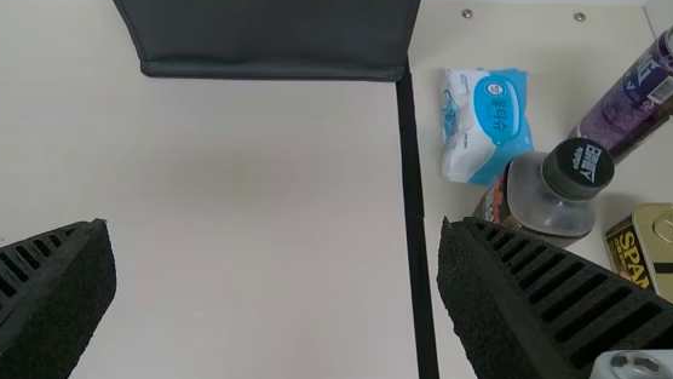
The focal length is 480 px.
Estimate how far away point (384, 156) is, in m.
0.504
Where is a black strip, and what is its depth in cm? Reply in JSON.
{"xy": [408, 128], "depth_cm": 51.9}
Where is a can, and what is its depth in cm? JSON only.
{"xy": [655, 90], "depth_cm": 39.8}
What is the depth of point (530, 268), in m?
0.091
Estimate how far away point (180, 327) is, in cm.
42.6
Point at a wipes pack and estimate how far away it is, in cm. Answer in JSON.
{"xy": [483, 102], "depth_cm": 46.9}
